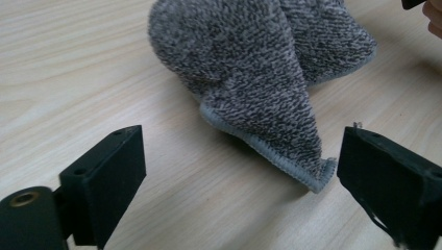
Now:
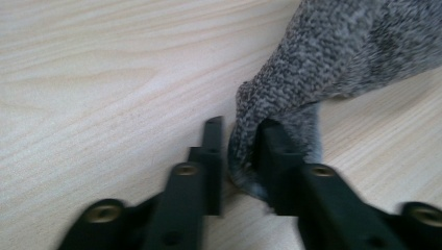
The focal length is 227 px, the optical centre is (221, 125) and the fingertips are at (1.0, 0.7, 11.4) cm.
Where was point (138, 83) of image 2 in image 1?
[12, 116]
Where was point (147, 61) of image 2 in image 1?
[26, 92]
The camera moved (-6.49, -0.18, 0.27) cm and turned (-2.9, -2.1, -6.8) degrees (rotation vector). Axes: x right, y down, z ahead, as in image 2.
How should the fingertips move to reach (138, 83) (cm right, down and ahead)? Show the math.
Match in image 1: (12, 116)
Lens distortion: small
With the camera's turn undone = (12, 116) rotated by (2.9, 2.1, 6.8) degrees = (29, 81)
Parallax in x = 29 - 138 = -109 px
Pixels from centre = 29 - 221 = -192 px
Depth = (focal length * move right - pixels from centre * move ahead) / parallax = (227 * (-6.49) - (-192) * 0.27) / (-109) = (-1473.23 - (-51.84)) / (-109) = -1421.39 / (-109) = 13.0 cm
Right of the camera = (x - centre x) * depth / focal length = (138 - 221) * 13.0 / 227 = -4.8 cm
Down from the camera = (y - centre y) * depth / focal length = (83 - 125) * 13.0 / 227 = -2.4 cm
Offset = (right, down, depth) - fingertips = (-4.8, -2.4, 13.0) - (1.0, 0.7, 11.4) = (-5.8, -3.1, 1.6) cm
Would the fingertips close on that exact spot? no
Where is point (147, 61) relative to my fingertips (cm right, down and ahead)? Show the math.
Match in image 1: (26, 92)
Lens distortion: small
With the camera's turn undone = (26, 92) rotated by (2.9, 2.1, 6.8) degrees = (44, 59)
Parallax in x = 44 - 147 = -103 px
Pixels from centre = 44 - 221 = -177 px
Depth = (focal length * move right - pixels from centre * move ahead) / parallax = (227 * (-6.49) - (-177) * 0.27) / (-103) = (-1473.23 - (-47.79)) / (-103) = -1425.44 / (-103) = 13.8 cm
Right of the camera = (x - centre x) * depth / focal length = (147 - 221) * 13.8 / 227 = -4.5 cm
Down from the camera = (y - centre y) * depth / focal length = (61 - 125) * 13.8 / 227 = -3.9 cm
Offset = (right, down, depth) - fingertips = (-4.5, -3.9, 13.8) - (1.0, 0.7, 11.4) = (-5.5, -4.6, 2.4) cm
Would the fingertips close on that exact spot? no
